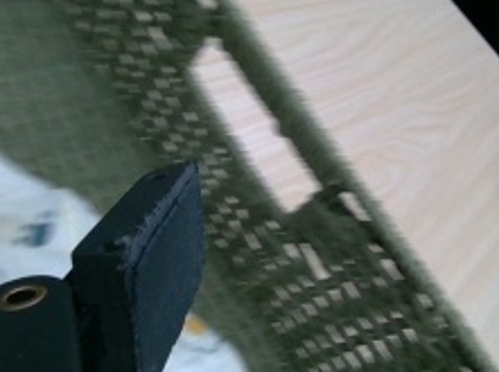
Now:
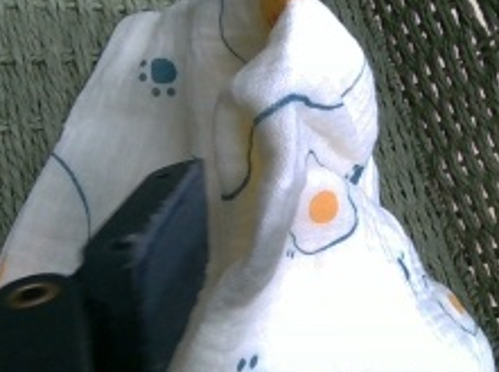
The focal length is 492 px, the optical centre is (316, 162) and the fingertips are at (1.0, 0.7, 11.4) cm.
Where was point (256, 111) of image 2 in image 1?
out of view
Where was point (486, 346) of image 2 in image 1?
[230, 358]
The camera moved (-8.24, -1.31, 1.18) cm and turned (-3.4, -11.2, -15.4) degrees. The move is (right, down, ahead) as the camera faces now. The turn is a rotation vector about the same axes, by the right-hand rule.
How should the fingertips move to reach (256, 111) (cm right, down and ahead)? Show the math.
In image 1: out of view, so can't triangulate
Estimated depth ≈ 12.0 cm
Right of the camera = (x − centre x) × depth ÷ focal length = (256 − 316) × 12.0 ÷ 492 = -1.5 cm
Down from the camera = (y − centre y) × depth ÷ focal length = (111 − 162) × 12.0 ÷ 492 = -1.2 cm
From the fingertips = (right, down, depth) − fingertips = (-1.5, -1.2, 12.0) − (1.0, 0.7, 11.4) = (-2.5, -1.9, 0.6) cm
Would the fingertips close on that exact spot? maybe
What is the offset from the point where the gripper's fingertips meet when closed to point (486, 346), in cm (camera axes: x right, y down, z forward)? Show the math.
In image 1: (230, 358)
Lens distortion: small
With the camera's turn undone = (230, 358) rotated by (3.4, 11.2, 15.4) degrees = (284, 305)
Parallax in x = 284 − 486 = -202 px
Pixels from centre = 284 − 316 = -32 px
Depth = (focal length × move right − pixels from centre × move ahead) ÷ parallax = (492 × (-8.24) − (-32) × 1.18) ÷ (-202) = (-4054.08 − (-37.76)) ÷ (-202) = -4016.32 ÷ (-202) = 19.9 cm
Right of the camera = (x − centre x) × depth ÷ focal length = (486 − 316) × 19.9 ÷ 492 = 6.9 cm
Down from the camera = (y − centre y) × depth ÷ focal length = (346 − 162) × 19.9 ÷ 492 = 7.4 cm
From the fingertips = (right, down, depth) − fingertips = (6.9, 7.4, 19.9) − (1.0, 0.7, 11.4) = (5.9, 6.7, 8.5) cm
Would the fingertips close on that exact spot? no
